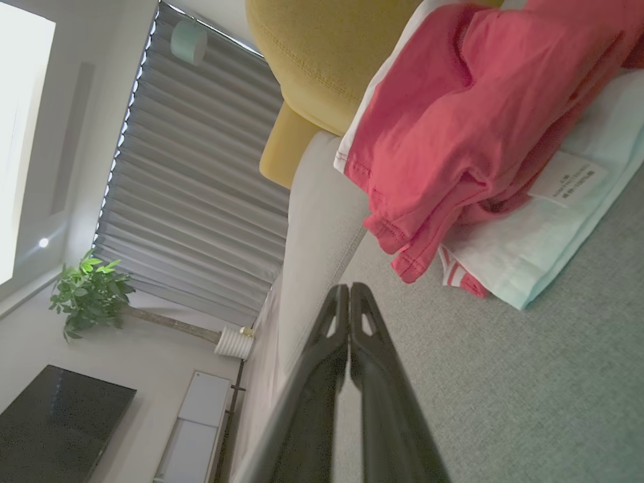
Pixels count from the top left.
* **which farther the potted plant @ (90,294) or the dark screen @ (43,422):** the potted plant
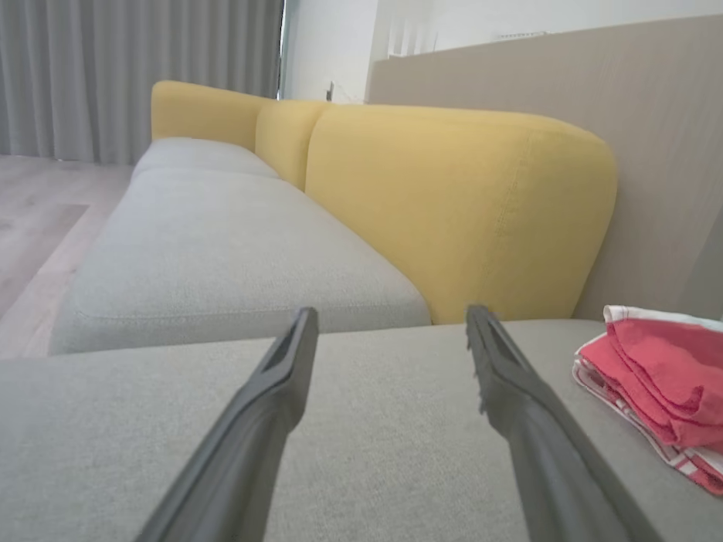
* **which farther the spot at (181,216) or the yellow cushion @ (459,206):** the spot at (181,216)
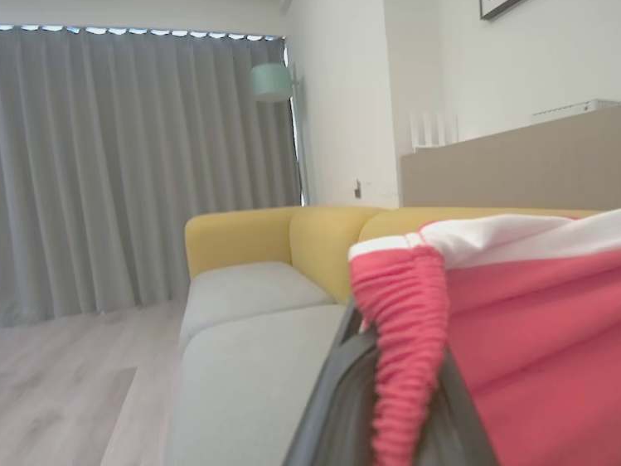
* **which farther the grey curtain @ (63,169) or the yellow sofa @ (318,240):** the grey curtain
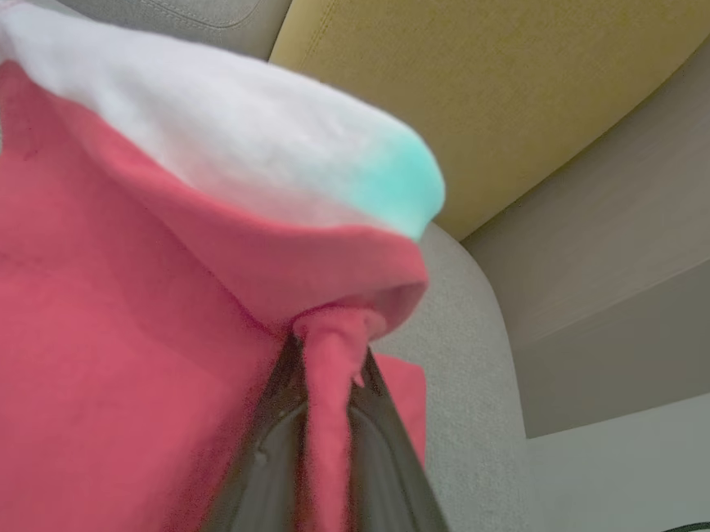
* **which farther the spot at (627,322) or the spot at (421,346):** the spot at (627,322)
